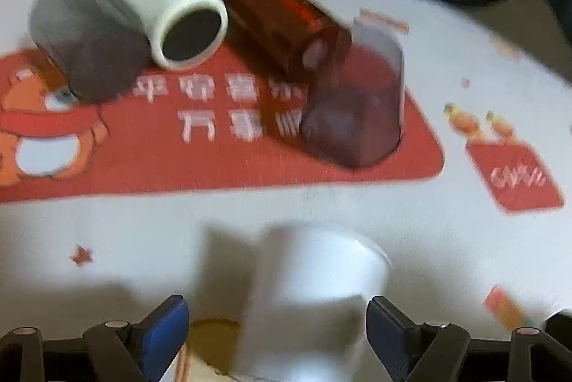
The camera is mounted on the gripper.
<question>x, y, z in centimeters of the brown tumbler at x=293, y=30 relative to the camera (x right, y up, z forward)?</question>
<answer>(1.4, 13.1, 29.8)</answer>
